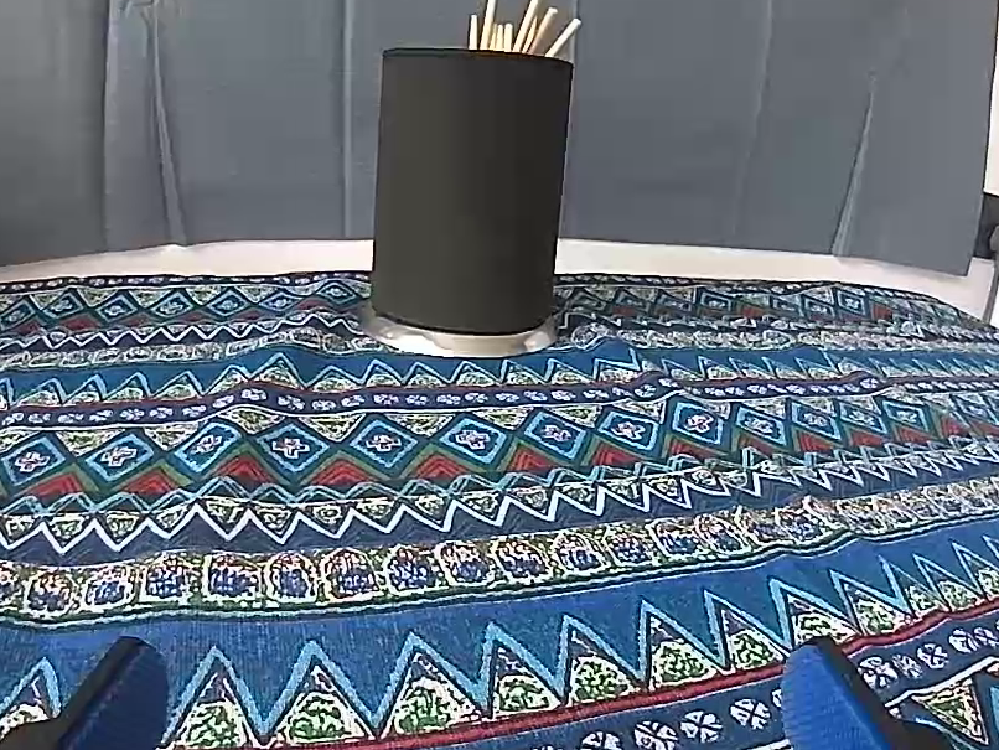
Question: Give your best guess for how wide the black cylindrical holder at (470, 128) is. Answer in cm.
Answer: 10.2 centimeters

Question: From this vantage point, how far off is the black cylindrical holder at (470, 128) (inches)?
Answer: 14.6 inches

